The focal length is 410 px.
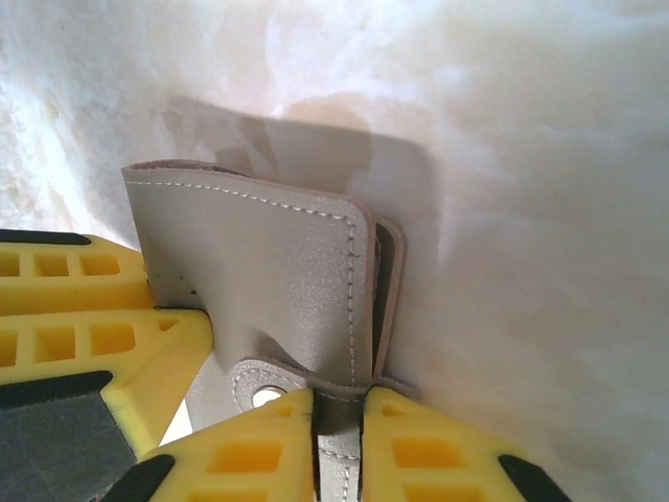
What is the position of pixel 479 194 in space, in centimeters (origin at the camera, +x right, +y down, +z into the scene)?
(2.4, -1.0, 6.9)

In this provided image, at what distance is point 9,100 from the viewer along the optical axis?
0.685ft

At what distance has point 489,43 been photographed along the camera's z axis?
0.201 feet

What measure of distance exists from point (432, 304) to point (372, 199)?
0.025 metres

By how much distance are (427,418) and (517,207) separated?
1.60 inches

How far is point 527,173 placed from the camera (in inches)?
2.51

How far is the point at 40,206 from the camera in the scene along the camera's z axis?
23.4 centimetres

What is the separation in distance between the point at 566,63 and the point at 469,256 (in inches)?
1.31

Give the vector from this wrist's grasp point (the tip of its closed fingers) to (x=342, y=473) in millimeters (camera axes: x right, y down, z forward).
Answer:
(1, 18, 7)

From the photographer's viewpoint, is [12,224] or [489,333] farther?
[12,224]

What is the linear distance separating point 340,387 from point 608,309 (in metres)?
0.053

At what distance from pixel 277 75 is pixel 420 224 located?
0.046m

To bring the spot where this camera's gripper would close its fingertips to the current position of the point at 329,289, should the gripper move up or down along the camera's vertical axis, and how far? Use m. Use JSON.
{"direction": "up", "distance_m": 0.029}

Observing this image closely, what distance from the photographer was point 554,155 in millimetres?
60

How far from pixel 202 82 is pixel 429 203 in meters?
0.070

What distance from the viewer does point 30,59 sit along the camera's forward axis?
0.574 ft

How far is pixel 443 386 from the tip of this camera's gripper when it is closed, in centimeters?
2.5

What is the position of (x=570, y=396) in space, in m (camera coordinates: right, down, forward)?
(0.041, 0.024, 0.070)

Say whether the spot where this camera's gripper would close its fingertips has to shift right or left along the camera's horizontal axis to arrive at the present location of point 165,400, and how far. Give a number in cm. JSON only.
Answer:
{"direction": "left", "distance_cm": 4.4}

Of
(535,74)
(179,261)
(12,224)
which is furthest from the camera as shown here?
(12,224)

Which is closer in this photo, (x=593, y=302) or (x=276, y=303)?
(x=593, y=302)

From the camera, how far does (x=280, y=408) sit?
80 mm

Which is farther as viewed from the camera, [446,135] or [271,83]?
[271,83]

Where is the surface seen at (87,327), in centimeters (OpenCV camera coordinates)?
(-6.0, 1.7, 9.8)

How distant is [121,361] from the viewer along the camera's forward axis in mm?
94

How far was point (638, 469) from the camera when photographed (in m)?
0.067

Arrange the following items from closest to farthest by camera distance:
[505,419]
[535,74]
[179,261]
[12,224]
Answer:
[535,74], [505,419], [179,261], [12,224]
